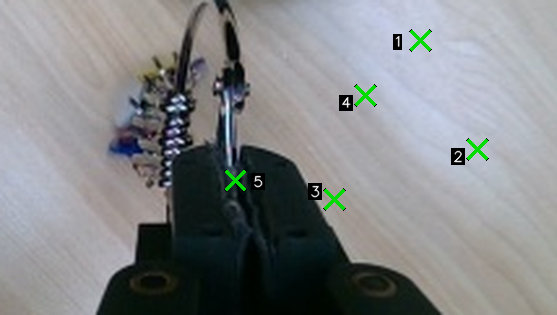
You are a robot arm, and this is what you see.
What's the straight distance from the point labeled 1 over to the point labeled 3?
0.090 metres or so.
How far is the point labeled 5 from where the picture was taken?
Close to 0.107 metres.
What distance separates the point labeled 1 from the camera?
Maybe 0.300 metres.
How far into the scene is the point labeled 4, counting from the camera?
About 0.298 metres.
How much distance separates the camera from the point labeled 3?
0.303 metres, roughly.
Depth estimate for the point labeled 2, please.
About 0.317 metres.
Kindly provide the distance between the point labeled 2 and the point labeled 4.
It's about 0.068 metres.
